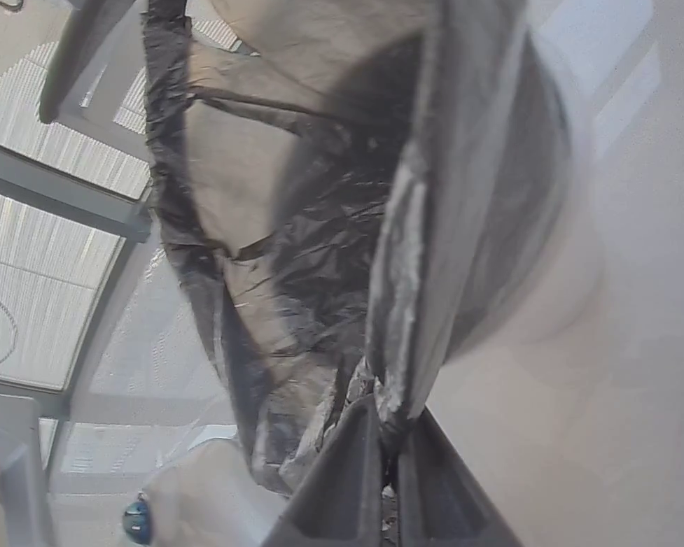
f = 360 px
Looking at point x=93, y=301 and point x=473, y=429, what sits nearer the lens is point x=473, y=429.
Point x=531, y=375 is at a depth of 0.33 m.
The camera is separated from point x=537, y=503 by 0.30 m.
